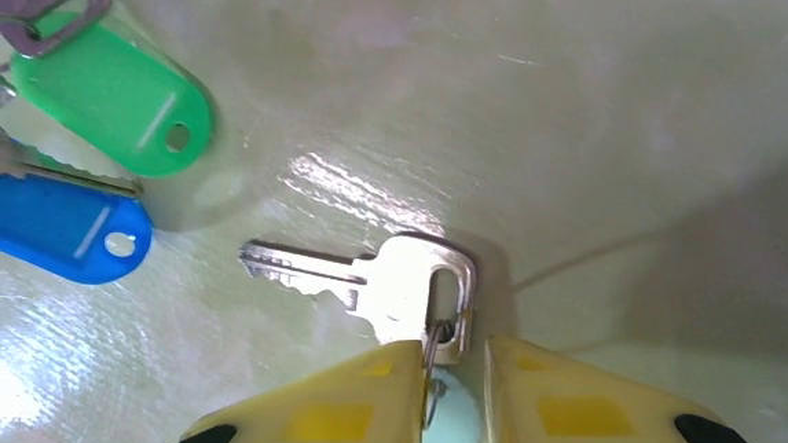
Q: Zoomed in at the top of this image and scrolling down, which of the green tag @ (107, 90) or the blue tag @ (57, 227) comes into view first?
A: the green tag
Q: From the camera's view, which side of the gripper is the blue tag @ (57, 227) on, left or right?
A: left
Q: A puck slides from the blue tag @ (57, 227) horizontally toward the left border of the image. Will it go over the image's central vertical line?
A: no
